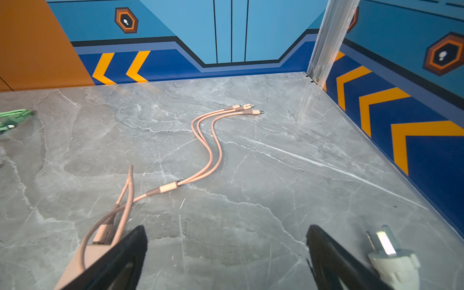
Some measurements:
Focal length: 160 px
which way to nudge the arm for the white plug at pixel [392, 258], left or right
Right, that's it.
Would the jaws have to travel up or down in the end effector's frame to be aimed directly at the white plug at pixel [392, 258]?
It's down in the gripper's frame.
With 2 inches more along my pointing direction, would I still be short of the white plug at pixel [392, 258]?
no
